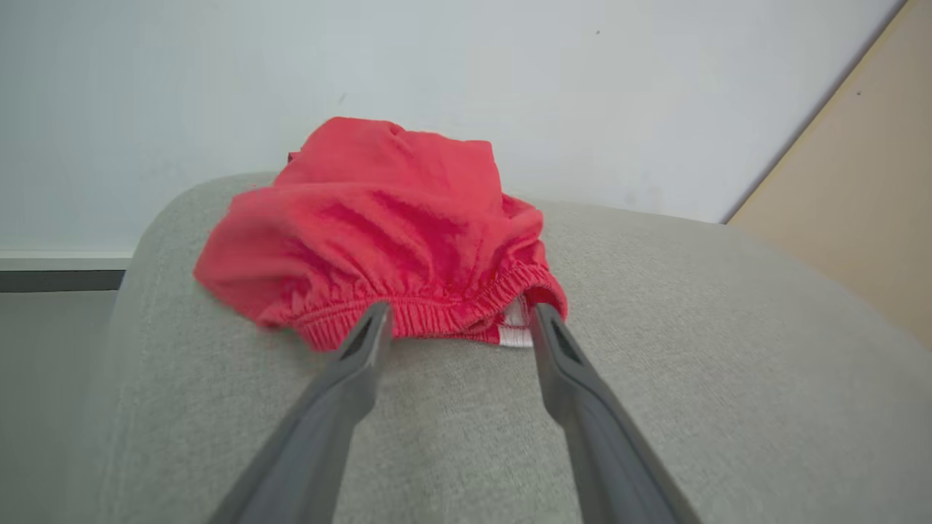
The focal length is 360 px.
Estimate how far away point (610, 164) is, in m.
0.745
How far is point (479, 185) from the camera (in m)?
0.185
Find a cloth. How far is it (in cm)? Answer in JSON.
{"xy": [383, 223], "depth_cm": 14.6}
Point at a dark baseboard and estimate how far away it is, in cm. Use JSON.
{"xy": [95, 284], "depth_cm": 50.1}
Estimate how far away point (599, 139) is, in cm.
69.1
